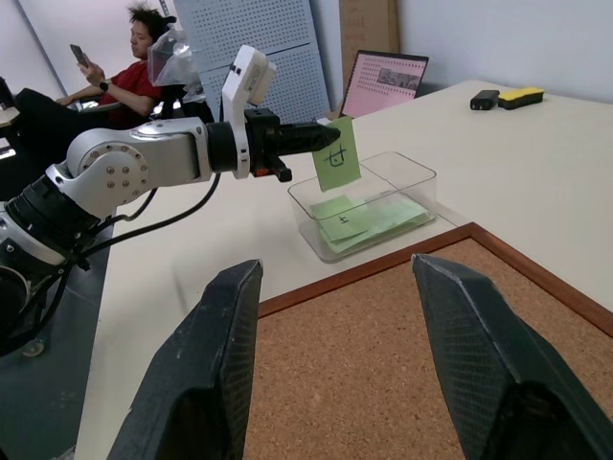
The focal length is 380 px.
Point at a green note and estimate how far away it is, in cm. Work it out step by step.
Location: (335, 156)
Edges: (313, 157), (356, 150)
Size in the image = √((356 - 313)² + (157 - 150)²) = 44 px
True size ≈ 5.1 cm
Depth = focal length · true size / size in the image = 380 · 5.1 / 44 = 44.0 cm
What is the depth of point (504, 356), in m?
0.060
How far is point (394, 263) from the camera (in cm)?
36.2
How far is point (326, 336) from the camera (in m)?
0.303
